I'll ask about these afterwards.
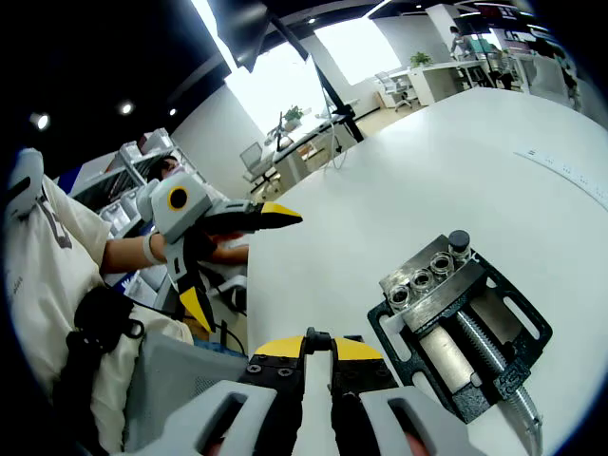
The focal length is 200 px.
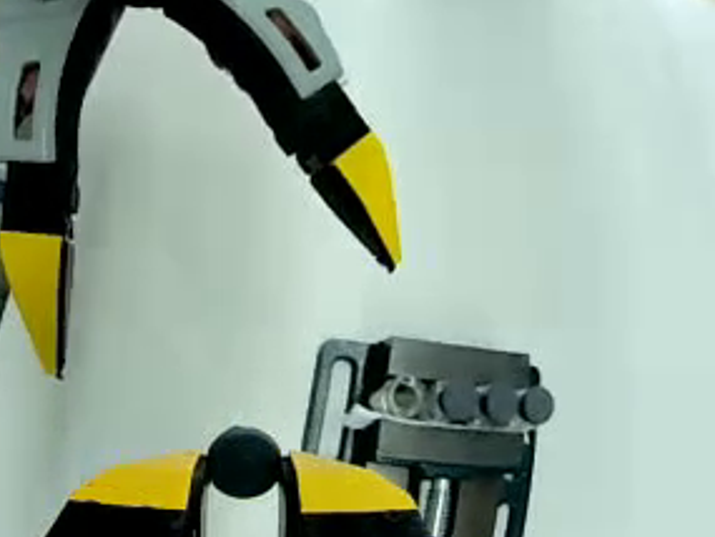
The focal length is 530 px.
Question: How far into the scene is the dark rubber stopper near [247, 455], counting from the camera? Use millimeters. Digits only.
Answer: 124

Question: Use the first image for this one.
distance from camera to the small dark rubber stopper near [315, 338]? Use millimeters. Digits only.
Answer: 114

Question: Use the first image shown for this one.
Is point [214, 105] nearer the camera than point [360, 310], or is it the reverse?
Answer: point [360, 310]

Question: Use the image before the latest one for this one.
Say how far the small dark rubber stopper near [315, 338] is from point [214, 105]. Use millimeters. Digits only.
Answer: 4816

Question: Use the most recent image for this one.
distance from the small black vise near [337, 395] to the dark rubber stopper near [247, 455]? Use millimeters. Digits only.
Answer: 168

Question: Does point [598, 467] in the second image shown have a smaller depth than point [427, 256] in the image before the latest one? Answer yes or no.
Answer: No.

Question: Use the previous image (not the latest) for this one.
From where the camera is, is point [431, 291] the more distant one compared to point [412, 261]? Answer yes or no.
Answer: No.

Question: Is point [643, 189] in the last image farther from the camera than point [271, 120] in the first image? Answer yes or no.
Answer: No.

